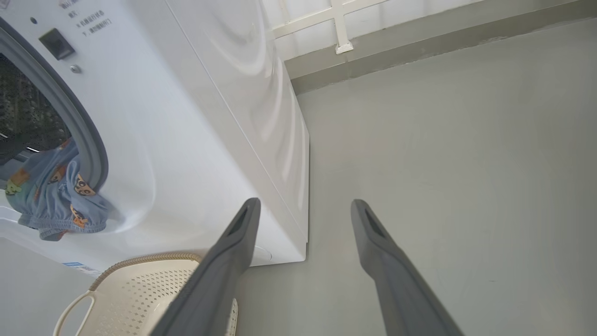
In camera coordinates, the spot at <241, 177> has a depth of 11 in.
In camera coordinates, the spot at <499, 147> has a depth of 19 in.
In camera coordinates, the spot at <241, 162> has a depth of 11 in.
